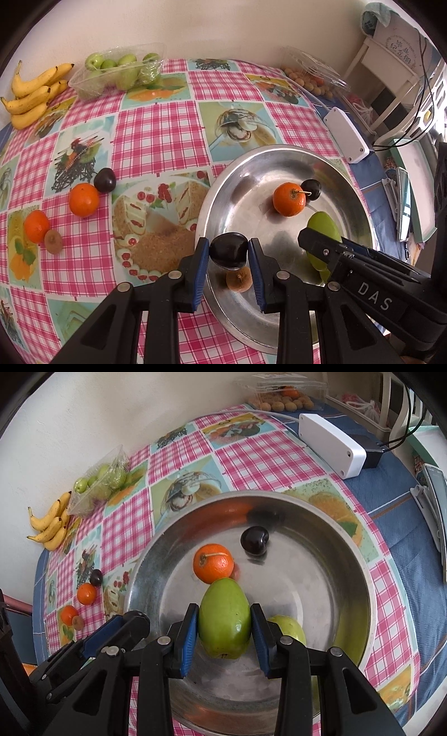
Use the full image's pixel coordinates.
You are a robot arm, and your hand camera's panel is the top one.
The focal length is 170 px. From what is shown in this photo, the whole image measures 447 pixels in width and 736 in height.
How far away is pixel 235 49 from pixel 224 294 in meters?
0.478

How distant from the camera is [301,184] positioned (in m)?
0.202

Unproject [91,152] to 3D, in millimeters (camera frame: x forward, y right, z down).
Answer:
(168, -177, -59)

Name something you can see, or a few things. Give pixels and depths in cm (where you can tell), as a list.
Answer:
- dark plum [228, 253]: 11.0 cm
- small brown fruit [54, 240]
- wide steel bowl [359, 216]: 18.4 cm

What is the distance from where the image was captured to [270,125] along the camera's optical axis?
244 millimetres

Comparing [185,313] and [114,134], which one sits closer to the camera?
[185,313]

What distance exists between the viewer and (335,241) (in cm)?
10.1

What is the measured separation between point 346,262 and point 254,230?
0.112 m

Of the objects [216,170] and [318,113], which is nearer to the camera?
[216,170]

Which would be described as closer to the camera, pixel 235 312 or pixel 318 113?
pixel 235 312

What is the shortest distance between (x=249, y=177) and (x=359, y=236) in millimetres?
177

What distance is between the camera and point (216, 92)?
0.817 ft

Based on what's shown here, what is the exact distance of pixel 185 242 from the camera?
6.15 inches

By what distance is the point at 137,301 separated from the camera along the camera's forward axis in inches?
2.32

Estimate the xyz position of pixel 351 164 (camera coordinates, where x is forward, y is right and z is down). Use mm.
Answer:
(261, 239, -61)

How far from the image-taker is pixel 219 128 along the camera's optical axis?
21.9cm

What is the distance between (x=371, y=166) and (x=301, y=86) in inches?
10.07

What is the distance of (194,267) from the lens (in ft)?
0.271
